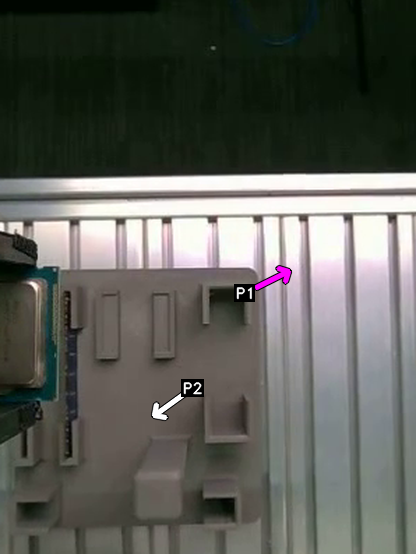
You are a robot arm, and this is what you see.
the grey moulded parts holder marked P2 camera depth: 466 mm
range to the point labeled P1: 484 mm
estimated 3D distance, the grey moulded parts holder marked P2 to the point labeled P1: 169 mm
